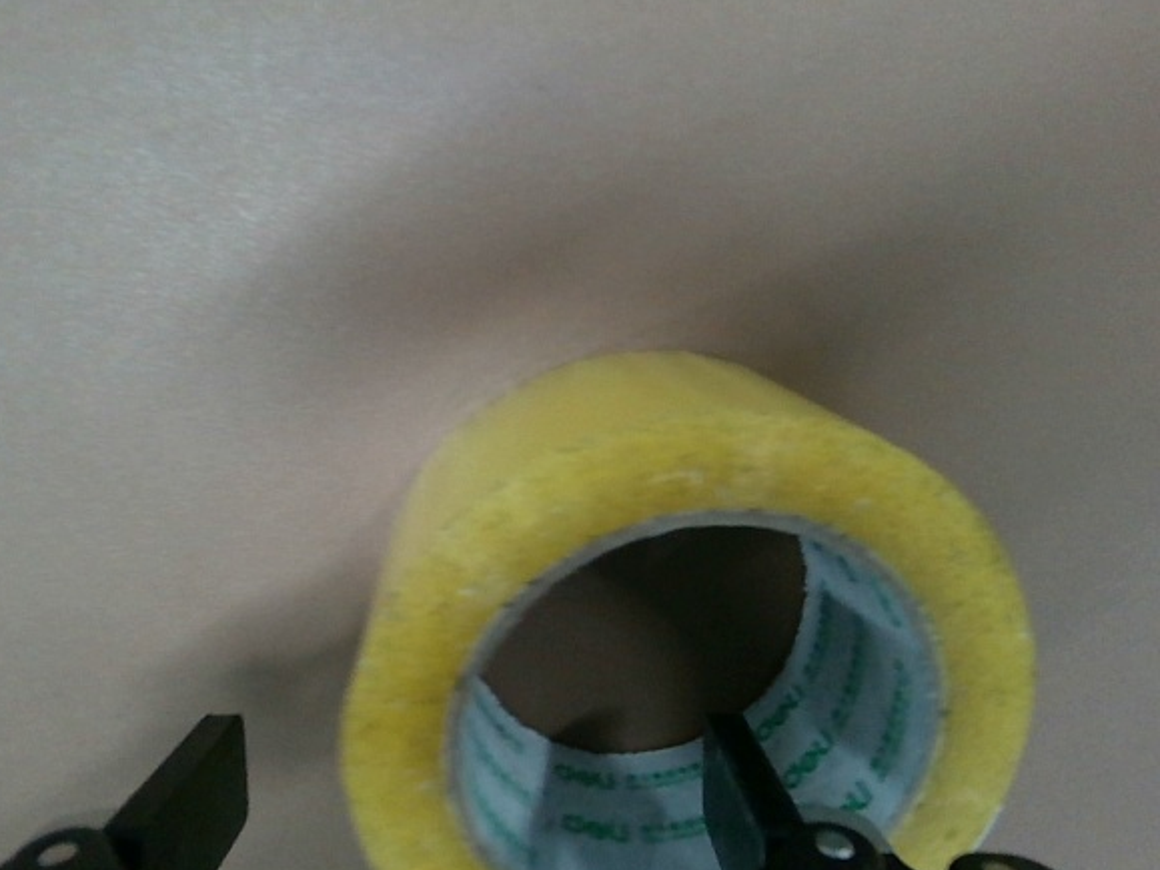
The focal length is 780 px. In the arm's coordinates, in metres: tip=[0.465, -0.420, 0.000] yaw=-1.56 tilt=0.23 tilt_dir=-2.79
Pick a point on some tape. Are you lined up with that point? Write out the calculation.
Tape: at (894, 710)
Where the gripper would land: (476, 731)
Gap right in the image ≈ 0.071 m
Gap up in the image ≈ 0.024 m
Image right, in the arm's axes = (cos(yaw), sin(yaw)) = (cos(-1.56), sin(-1.56)) = (0.011, -1.000)
Image up, in the arm's axes = (-sin(yaw), cos(yaw)) = (1.000, 0.011)
Move = gap right × image right + gap up × image up = 0.071 × (0.011, -1.000) + 0.024 × (1.000, 0.011) = (0.025, -0.071) m
New position = tip + move = (0.465, -0.420) + (0.025, -0.071) = (0.490, -0.491) m
Distance to move = √(0.025² + (-0.071)²) = 0.075 m
Lined up (within 0.02 m)? 0.075 ≥ 0.02, so no
